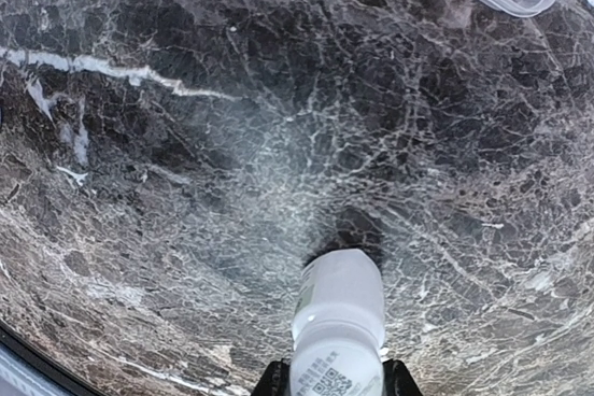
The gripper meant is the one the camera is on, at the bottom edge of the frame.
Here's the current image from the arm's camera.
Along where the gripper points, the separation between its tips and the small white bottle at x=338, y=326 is 0.8 centimetres.
